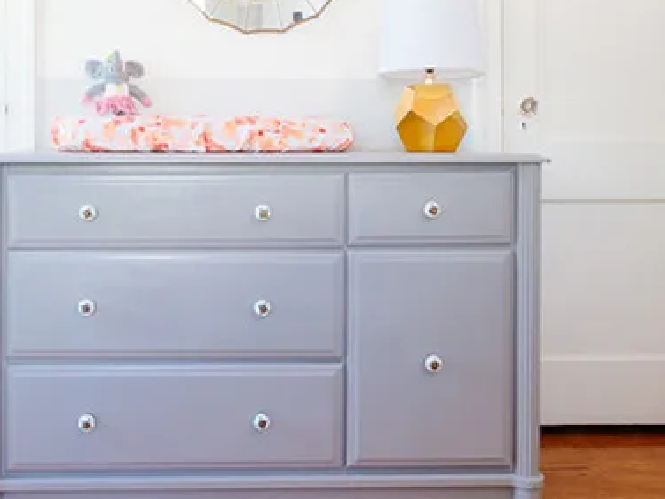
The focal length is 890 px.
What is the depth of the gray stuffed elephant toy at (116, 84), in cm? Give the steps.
Edge pixels: (82, 100), (150, 100)
Actual span: about 21.1 cm
Span in pixels = 150 - 82 = 68 px
Distance = focal length * actual span / span in pixels = 890 * 21.1 / 68 = 276.2 cm
